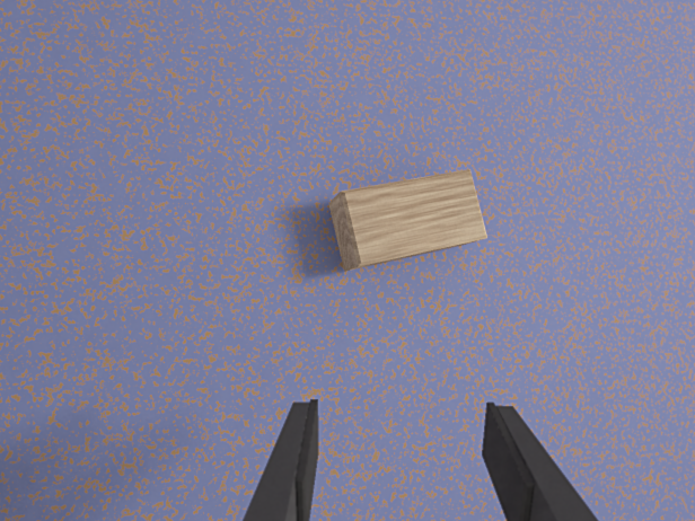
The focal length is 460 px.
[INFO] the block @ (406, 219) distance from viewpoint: 18.7 cm
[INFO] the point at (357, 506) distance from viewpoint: 19.2 cm
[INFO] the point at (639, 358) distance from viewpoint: 23.7 cm
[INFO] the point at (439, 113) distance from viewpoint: 22.3 cm
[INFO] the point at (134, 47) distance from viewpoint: 19.0 cm
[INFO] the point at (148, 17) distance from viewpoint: 19.3 cm
